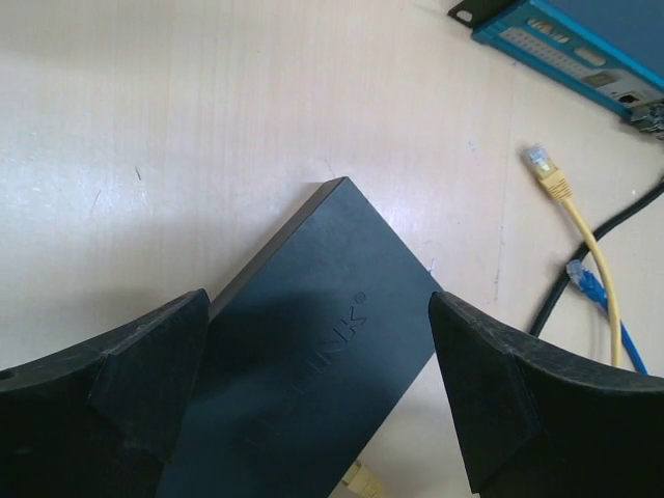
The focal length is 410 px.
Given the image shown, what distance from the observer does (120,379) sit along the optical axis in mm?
91

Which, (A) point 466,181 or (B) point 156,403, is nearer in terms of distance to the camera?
(B) point 156,403

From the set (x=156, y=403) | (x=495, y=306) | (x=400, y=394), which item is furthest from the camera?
(x=495, y=306)

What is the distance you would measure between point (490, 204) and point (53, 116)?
23.0 cm

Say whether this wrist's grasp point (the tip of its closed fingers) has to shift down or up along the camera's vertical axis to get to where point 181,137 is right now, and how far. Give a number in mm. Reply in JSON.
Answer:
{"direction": "up", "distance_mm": 68}

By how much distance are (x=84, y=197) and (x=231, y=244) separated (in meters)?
0.062

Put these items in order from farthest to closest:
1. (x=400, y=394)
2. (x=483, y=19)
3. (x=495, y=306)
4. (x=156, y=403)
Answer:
1. (x=495, y=306)
2. (x=483, y=19)
3. (x=400, y=394)
4. (x=156, y=403)

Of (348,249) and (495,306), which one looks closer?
(348,249)

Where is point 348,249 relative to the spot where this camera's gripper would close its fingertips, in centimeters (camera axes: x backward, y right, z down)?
(-3.6, 1.2, -1.9)

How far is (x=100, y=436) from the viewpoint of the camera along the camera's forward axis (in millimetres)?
83

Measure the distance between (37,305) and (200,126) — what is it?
99 millimetres

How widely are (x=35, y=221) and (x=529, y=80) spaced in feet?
0.935

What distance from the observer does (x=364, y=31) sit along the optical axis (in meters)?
0.212

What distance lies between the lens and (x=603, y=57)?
0.236m

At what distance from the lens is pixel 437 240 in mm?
237

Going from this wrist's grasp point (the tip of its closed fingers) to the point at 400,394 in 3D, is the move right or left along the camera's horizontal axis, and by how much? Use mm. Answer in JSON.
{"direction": "right", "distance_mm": 39}

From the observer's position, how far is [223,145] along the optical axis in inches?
7.26

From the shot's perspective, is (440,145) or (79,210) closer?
(79,210)

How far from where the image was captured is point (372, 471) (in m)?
0.226

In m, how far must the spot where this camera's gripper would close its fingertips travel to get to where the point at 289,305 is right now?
0.030

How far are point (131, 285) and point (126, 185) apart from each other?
4.2cm

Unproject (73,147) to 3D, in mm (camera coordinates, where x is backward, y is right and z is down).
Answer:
(-160, -104, -43)

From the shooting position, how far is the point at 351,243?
186mm

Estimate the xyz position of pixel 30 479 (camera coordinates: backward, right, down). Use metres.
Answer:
(-0.068, -0.051, 0.038)

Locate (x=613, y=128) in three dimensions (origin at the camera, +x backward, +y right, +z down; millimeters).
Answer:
(-302, 209, -95)

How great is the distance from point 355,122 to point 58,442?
0.184 m

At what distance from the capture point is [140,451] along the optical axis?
10.0cm
